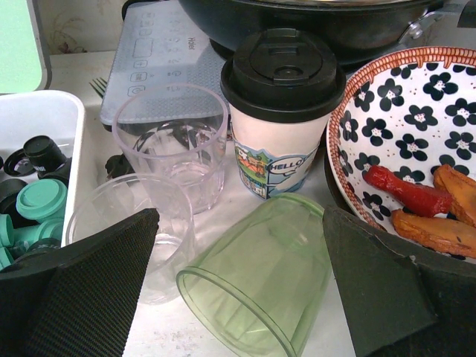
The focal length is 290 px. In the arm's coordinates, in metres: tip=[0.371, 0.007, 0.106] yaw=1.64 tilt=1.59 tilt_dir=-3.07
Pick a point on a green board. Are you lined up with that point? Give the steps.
Green board: pixel (25, 71)
Where the gripper would land, going straight down: (233, 258)
Offset right in the image ≈ -0.206 m
Offset up in the image ≈ 0.184 m
Image right, in the arm's axes = (cos(yaw), sin(yaw)) = (cos(1.64), sin(1.64)) = (-0.069, 0.998)
Image up, in the arm's axes = (-sin(yaw), cos(yaw)) = (-0.998, -0.069)
Move = offset right × image right + offset up × image up = -0.206 × (-0.069, 0.998) + 0.184 × (-0.998, -0.069) = (-0.169, -0.218) m
Target = tip + move = (0.371, 0.007) + (-0.169, -0.218) = (0.202, -0.211) m
Distance to move = √((-0.169)² + (-0.218)²) = 0.276 m
Lined up (within 0.02 m)? 0.276 ≥ 0.02, so no
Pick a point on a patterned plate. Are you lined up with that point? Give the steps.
Patterned plate: pixel (404, 118)
Where the gripper would land, going straight down: (233, 258)
Offset right in the image ≈ 0.153 m
Offset up in the image ≈ 0.131 m
Image right, in the arm's axes = (cos(yaw), sin(yaw)) = (cos(1.64), sin(1.64)) = (-0.069, 0.998)
Image up, in the arm's axes = (-sin(yaw), cos(yaw)) = (-0.998, -0.069)
Move = offset right × image right + offset up × image up = 0.153 × (-0.069, 0.998) + 0.131 × (-0.998, -0.069) = (-0.141, 0.144) m
Target = tip + move = (0.371, 0.007) + (-0.141, 0.144) = (0.230, 0.151) m
Distance to move = √((-0.141)² + 0.144²) = 0.202 m
Lined up (within 0.02 m)? 0.202 ≥ 0.02, so no
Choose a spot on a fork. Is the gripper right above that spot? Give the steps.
Fork: pixel (100, 83)
Where the gripper would land, going straight down: (233, 258)
Offset right in the image ≈ -0.178 m
Offset up in the image ≈ 0.257 m
Image right, in the arm's axes = (cos(yaw), sin(yaw)) = (cos(1.64), sin(1.64)) = (-0.069, 0.998)
Image up, in the arm's axes = (-sin(yaw), cos(yaw)) = (-0.998, -0.069)
Move = offset right × image right + offset up × image up = -0.178 × (-0.069, 0.998) + 0.257 × (-0.998, -0.069) = (-0.244, -0.195) m
Target = tip + move = (0.371, 0.007) + (-0.244, -0.195) = (0.127, -0.188) m
Distance to move = √((-0.244)² + (-0.195)²) = 0.312 m
Lined up (within 0.02 m)? 0.312 ≥ 0.02, so no
